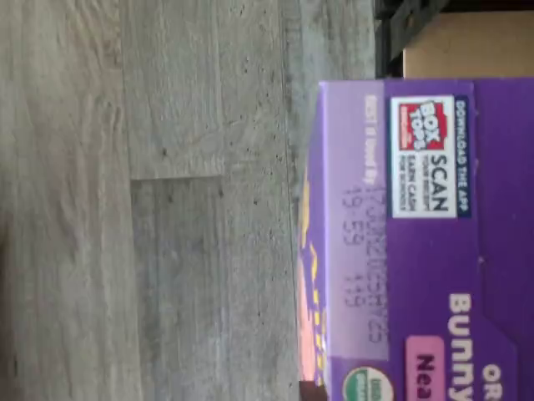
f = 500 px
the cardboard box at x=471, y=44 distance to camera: 15.2 inches
